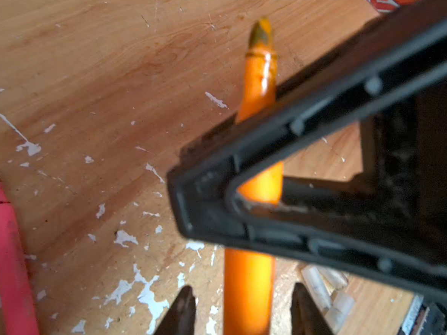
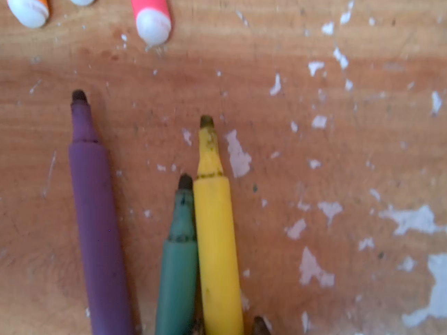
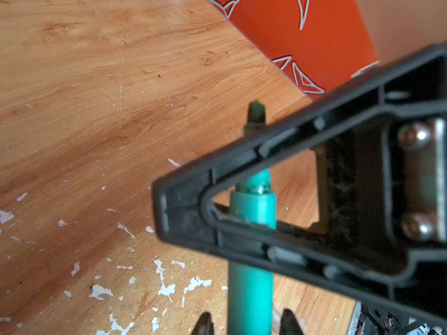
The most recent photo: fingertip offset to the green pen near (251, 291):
0.4 centimeters to the right, 2.2 centimeters up, 0.4 centimeters back.
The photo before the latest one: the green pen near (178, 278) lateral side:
Left.
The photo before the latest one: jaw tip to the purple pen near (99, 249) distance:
6.0 centimeters.
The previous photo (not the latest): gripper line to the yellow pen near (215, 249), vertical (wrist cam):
3.3 centimeters up.
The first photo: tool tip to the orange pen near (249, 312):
1.3 centimeters.
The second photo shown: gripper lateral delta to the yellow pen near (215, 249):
0.2 centimeters to the left.
